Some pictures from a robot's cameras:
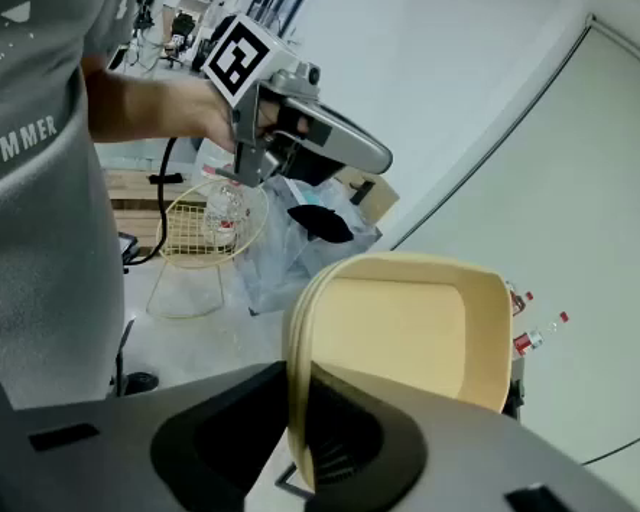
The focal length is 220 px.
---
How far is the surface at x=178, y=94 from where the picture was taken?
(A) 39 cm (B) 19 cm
B
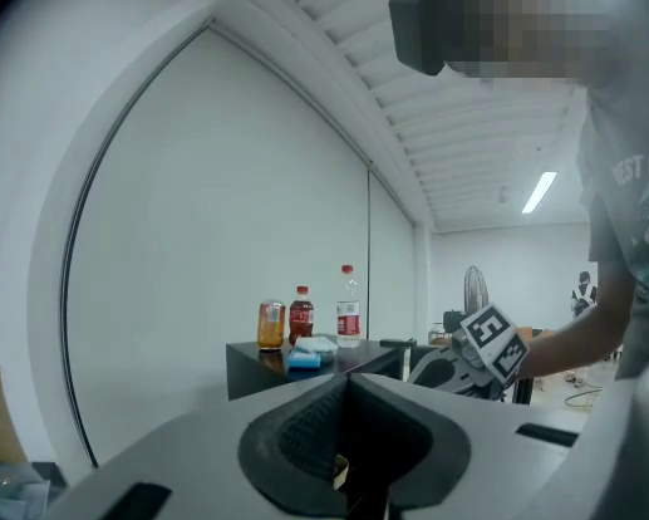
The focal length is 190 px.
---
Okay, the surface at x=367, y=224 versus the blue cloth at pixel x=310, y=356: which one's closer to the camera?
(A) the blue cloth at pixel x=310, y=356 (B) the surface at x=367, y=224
A
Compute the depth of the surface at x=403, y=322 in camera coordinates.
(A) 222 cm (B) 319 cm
A
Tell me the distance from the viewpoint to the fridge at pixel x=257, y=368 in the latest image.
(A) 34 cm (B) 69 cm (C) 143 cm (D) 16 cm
A
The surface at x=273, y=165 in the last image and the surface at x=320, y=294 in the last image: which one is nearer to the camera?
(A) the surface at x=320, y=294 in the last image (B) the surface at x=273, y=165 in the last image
B
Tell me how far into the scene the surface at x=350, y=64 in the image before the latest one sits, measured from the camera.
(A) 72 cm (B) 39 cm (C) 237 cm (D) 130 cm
D
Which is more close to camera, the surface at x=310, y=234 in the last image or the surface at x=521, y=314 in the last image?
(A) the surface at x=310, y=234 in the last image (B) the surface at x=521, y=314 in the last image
A
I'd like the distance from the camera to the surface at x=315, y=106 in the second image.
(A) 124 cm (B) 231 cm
A
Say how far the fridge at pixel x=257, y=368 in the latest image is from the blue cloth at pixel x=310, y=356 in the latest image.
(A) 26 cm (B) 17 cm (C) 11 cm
C
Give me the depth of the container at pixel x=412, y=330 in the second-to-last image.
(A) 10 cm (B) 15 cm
B
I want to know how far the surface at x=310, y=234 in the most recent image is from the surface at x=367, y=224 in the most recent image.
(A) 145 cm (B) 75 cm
B
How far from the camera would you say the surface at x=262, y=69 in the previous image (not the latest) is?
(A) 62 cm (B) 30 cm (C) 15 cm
C
